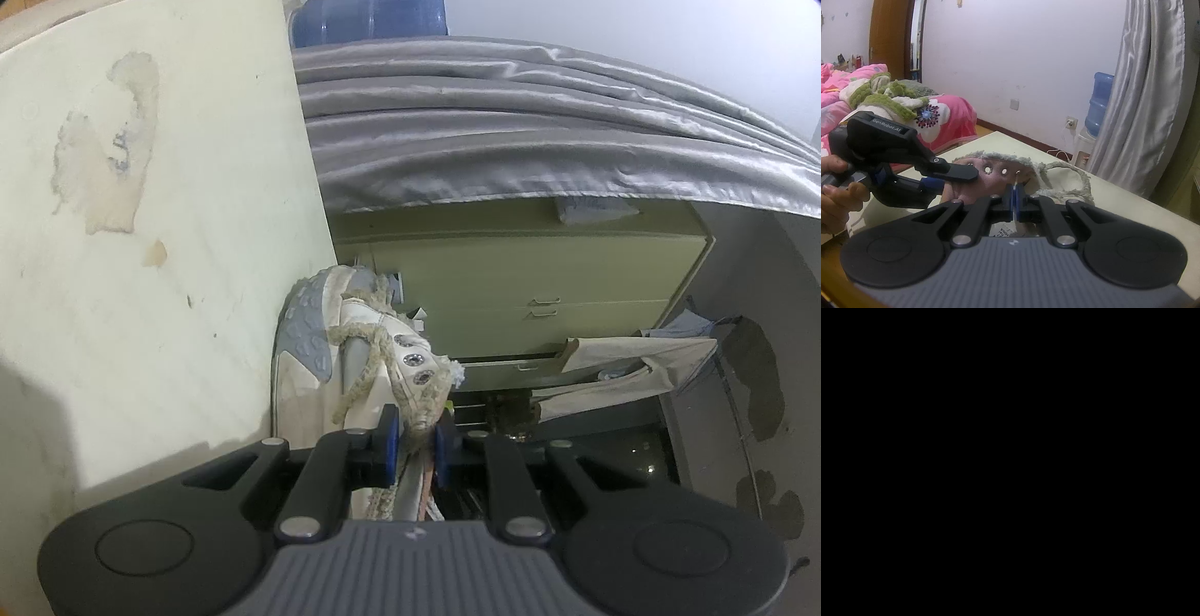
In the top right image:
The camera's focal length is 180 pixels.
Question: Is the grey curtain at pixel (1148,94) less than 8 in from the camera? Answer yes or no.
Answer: no

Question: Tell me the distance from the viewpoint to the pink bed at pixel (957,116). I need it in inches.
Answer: 31.8 in

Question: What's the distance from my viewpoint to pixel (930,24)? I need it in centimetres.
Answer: 181.8 cm

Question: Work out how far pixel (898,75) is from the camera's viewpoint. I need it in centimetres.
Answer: 266.3 cm

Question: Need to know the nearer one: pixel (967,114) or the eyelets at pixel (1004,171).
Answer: the eyelets at pixel (1004,171)

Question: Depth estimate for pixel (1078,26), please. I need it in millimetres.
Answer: 954 mm

